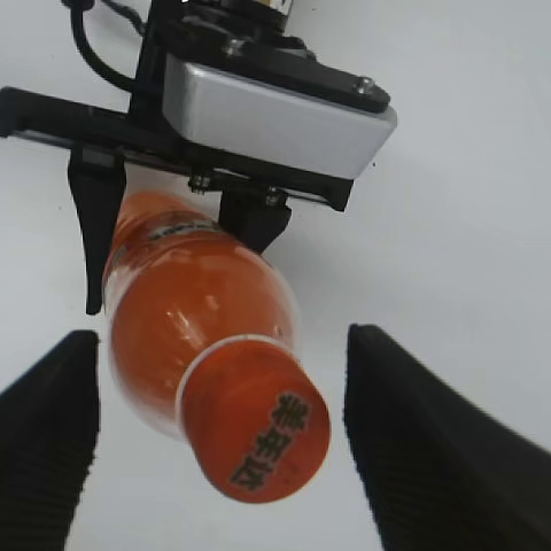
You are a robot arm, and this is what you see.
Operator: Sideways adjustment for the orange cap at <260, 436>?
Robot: 0.006 metres to the right
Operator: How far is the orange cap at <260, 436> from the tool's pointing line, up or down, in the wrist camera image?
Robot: 0.008 metres down
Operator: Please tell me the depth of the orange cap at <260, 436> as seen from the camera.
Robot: roughly 0.114 metres
